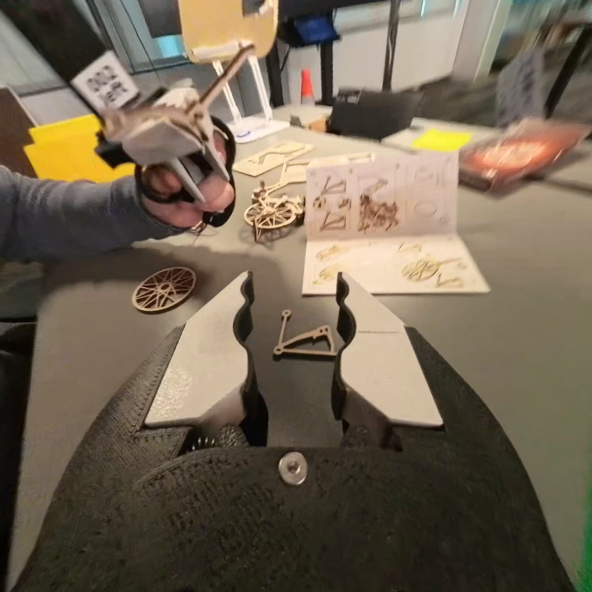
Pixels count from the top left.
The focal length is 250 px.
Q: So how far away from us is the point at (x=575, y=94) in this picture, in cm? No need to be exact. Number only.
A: 274
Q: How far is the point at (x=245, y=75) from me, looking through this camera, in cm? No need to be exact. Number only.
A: 252
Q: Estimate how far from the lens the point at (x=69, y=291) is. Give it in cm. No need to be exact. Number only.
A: 28
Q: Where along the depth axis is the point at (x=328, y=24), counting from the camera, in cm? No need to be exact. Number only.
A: 140
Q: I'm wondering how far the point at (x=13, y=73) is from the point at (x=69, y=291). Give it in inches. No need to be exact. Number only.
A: 114
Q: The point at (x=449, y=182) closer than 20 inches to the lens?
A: Yes.
